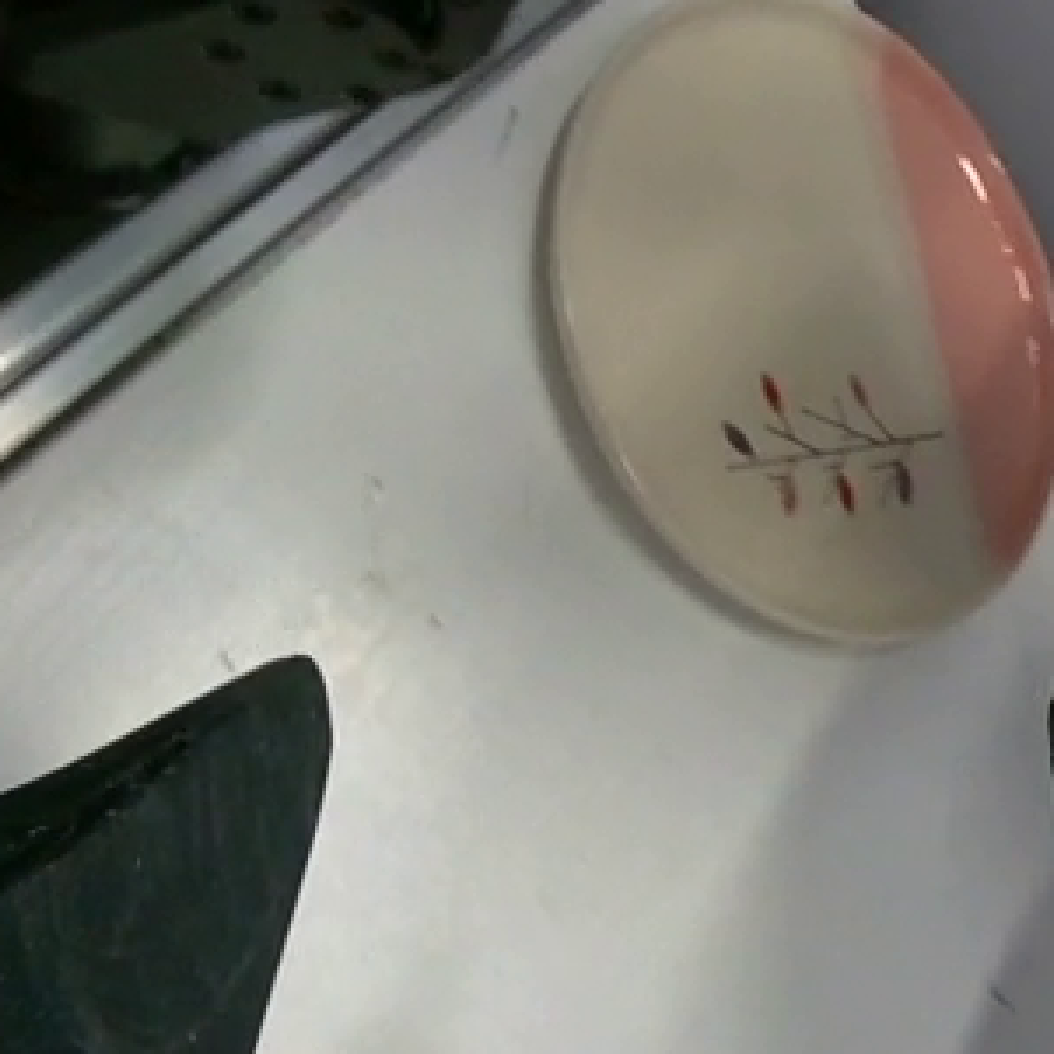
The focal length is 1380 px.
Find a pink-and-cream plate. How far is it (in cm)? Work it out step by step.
Location: (800, 285)
Edges: (659, 19), (958, 618)
Apparent size = sqrt((958 - 659)^2 + (618 - 19)^2) = 669 px
Real size ≈ 20.8 cm
Depth = focal length * real size / apparent size = 1380 * 20.8 / 669 = 42.9 cm
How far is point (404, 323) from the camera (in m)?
0.349
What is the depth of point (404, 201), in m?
0.355
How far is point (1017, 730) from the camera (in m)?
0.464
